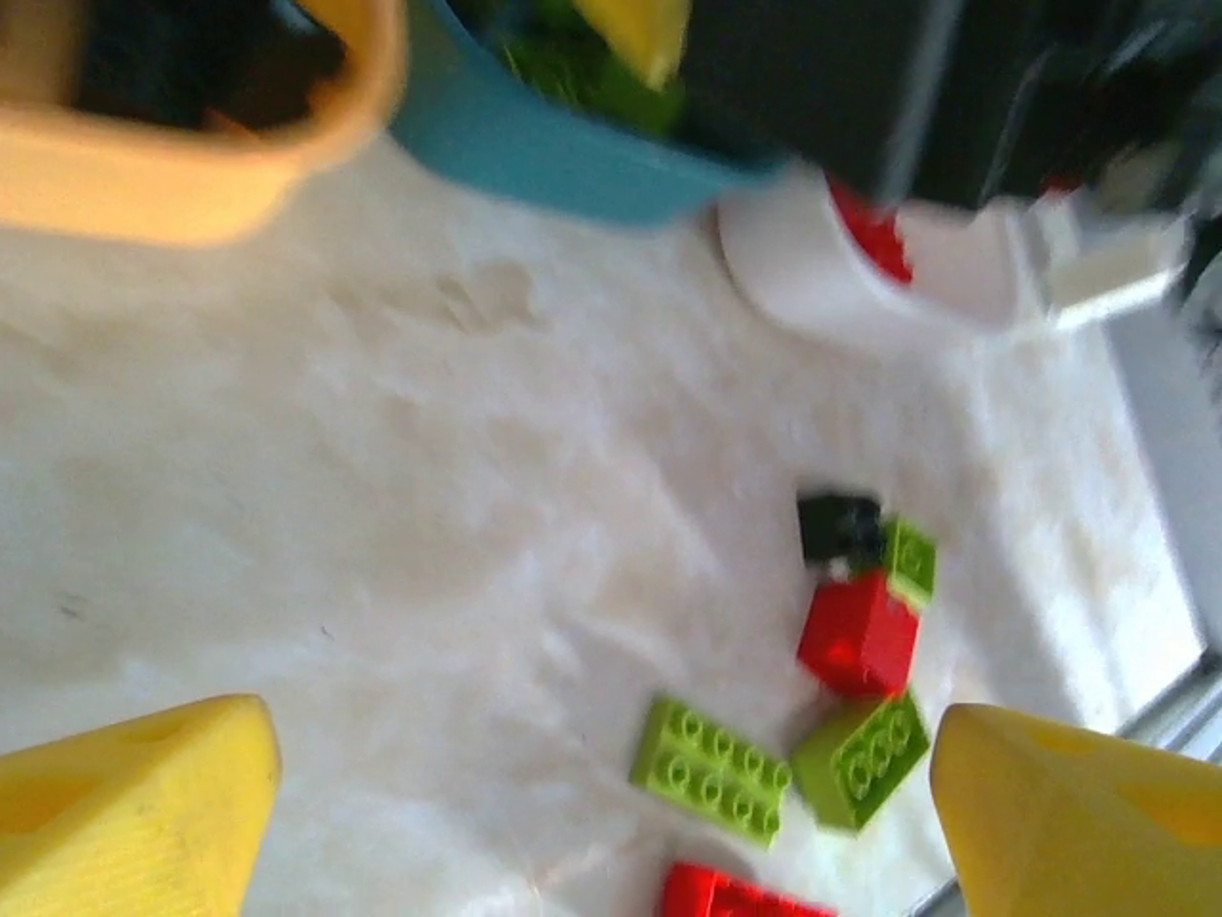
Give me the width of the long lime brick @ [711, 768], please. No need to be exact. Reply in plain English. Close to 1 inch.
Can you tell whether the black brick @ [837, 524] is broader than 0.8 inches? Yep.
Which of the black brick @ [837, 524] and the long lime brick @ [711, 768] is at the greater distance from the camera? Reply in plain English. My answer is the black brick.
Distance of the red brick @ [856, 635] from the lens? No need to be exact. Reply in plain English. Close to 12 inches.
